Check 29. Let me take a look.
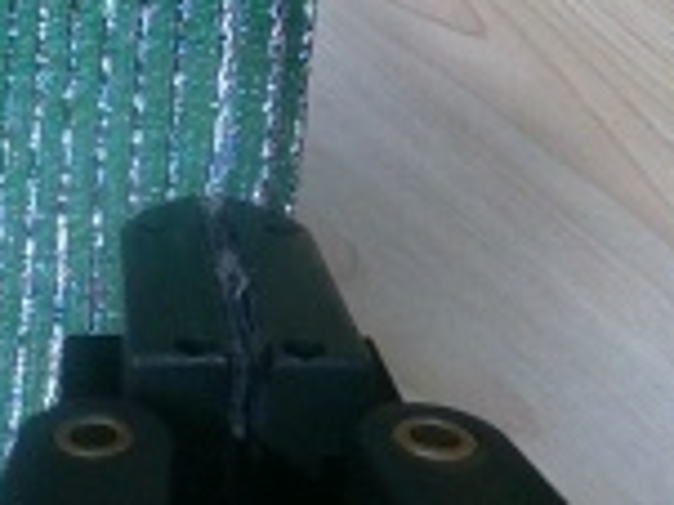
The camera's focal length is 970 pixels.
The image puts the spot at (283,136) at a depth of 4.4 inches.
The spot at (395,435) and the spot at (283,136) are 1.8 inches apart.
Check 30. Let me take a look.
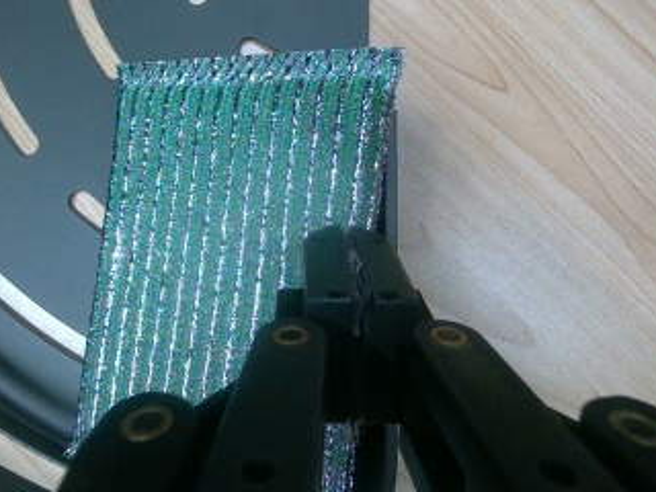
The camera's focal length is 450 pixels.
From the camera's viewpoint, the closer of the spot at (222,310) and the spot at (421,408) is the spot at (421,408).
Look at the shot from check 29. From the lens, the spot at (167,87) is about 4.7 inches away.
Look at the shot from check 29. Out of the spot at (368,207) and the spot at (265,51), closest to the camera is the spot at (265,51).
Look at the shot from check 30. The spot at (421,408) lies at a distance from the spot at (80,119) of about 5.8 inches.
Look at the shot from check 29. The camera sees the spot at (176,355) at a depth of 3.1 inches.
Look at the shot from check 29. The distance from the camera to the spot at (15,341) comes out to 5.2 inches.
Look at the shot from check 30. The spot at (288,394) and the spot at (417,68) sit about 5.5 inches from each other.
